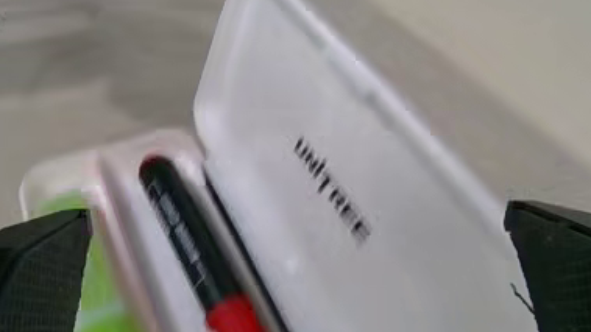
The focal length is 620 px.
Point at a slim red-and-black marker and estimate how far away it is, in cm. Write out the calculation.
Position in the image: (233, 318)
Endpoints: (191, 282), (228, 261)
Size in the image = sqrt((228 - 191)^2 + (282 - 261)^2) = 43 px
Real size ≈ 1.6 cm
Depth = focal length * real size / size in the image = 620 * 1.6 / 43 = 23.1 cm
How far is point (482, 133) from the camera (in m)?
0.309
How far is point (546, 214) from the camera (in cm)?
9.2
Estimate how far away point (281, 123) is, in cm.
25.0
